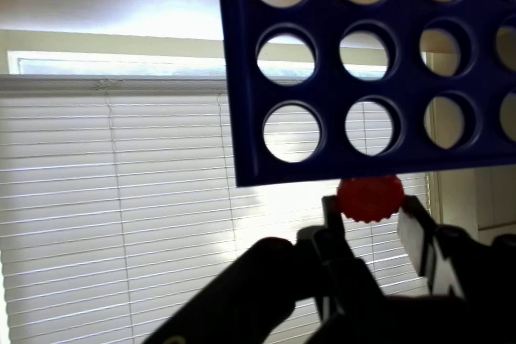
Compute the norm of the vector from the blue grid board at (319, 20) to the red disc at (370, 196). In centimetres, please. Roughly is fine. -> 8
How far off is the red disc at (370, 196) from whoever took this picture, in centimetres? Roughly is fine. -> 16
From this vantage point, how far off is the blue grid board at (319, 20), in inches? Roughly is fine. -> 6
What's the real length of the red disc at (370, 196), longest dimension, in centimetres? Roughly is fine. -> 3
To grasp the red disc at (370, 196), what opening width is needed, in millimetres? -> 20
